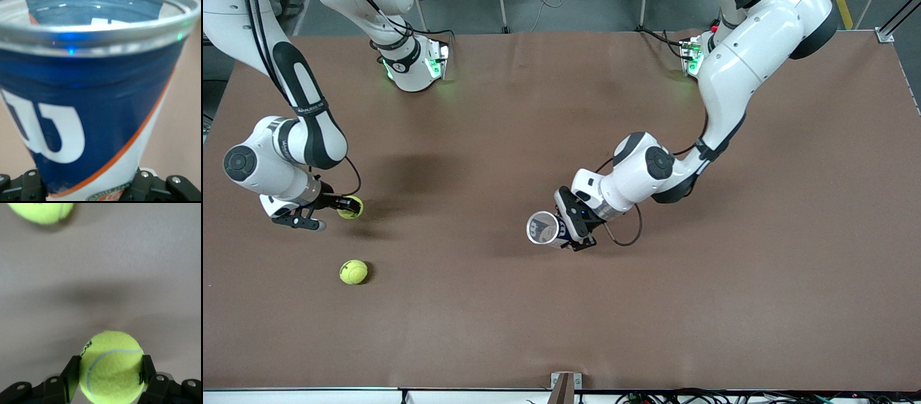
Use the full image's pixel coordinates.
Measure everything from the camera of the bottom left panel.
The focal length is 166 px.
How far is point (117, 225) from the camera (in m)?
0.188
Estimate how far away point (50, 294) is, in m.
0.202
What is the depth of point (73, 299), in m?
0.204
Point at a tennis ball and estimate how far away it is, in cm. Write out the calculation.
Pixel: (111, 366)
Edge pixels: (79, 367), (141, 367)
Size in the image = 141 - 79 = 62 px
True size ≈ 5.4 cm
Depth = focal length × true size / size in the image = 166 × 5.4 / 62 = 14.5 cm
